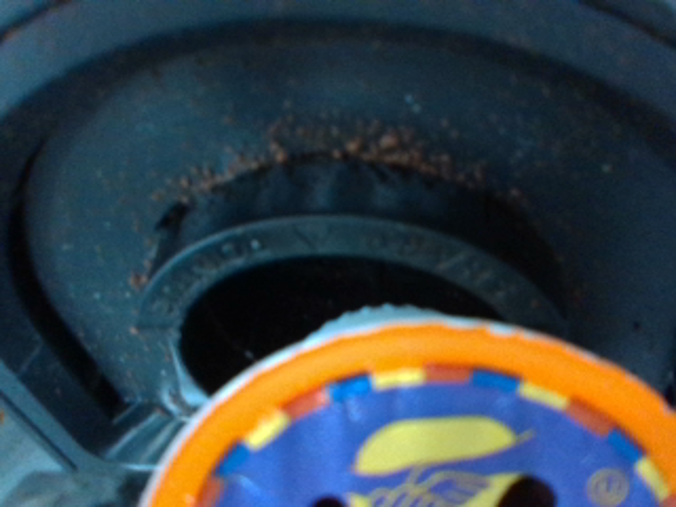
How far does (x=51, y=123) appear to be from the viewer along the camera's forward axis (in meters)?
0.068

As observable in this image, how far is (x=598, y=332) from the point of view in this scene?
92 millimetres

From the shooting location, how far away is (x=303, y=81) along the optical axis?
2.61 inches

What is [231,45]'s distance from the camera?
6.1cm

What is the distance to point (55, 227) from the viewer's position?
0.087 meters

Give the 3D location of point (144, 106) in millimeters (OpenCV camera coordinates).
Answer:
(-22, -16, 70)

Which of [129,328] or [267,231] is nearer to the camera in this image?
[267,231]

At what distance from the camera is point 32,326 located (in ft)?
0.319

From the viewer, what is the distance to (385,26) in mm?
53

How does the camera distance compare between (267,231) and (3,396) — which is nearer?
(267,231)

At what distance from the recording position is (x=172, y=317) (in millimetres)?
85

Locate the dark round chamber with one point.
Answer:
(317,254)

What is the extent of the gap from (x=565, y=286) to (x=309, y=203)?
0.037 meters

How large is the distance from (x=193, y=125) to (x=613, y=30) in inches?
1.72

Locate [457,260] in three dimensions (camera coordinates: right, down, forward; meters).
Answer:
(0.012, 0.001, 0.072)

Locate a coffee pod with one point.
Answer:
(423,434)

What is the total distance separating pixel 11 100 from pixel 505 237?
0.053m
